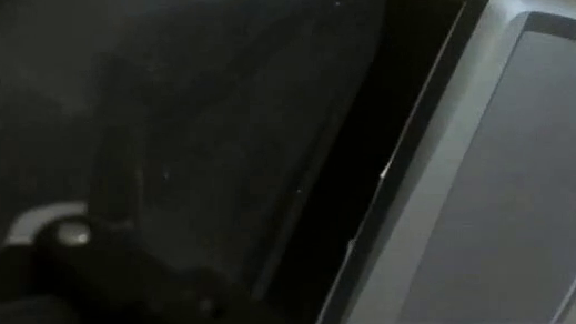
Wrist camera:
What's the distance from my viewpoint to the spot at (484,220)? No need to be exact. 25 inches.
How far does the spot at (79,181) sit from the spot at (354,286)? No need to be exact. 10 inches.
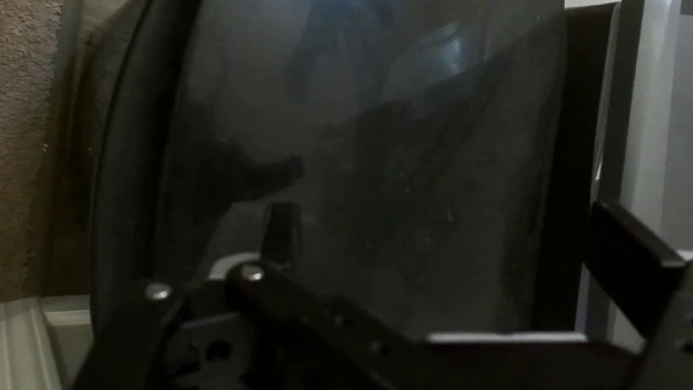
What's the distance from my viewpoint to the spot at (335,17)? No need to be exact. 10 inches.
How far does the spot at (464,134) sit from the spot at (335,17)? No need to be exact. 4 inches.
